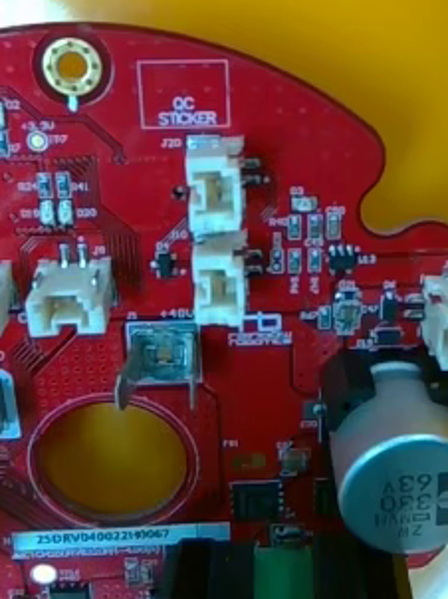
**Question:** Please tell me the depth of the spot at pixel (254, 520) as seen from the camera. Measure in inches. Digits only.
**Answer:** 4.1

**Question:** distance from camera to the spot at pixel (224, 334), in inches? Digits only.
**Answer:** 3.7

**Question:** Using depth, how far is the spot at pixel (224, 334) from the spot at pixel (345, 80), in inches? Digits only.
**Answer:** 1.3

